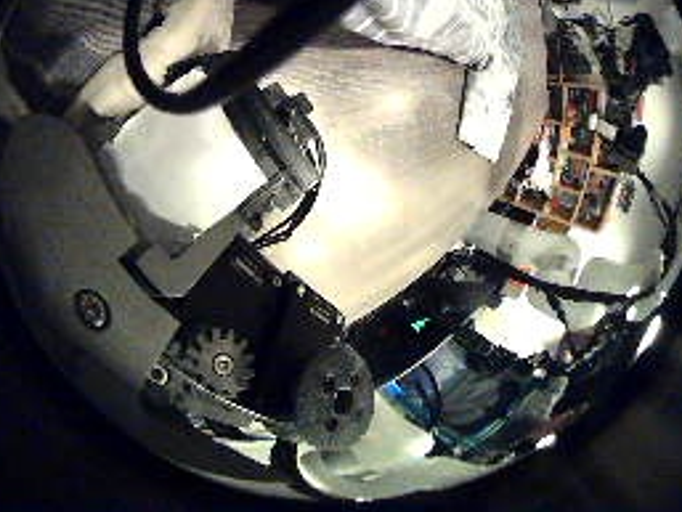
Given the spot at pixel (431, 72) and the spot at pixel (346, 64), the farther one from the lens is the spot at pixel (431, 72).
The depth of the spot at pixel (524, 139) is 0.340 metres.
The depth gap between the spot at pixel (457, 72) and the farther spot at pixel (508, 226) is 0.261 metres.
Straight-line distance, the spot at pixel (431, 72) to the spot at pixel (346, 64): 0.096 metres.
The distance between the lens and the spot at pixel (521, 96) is 0.241 metres.
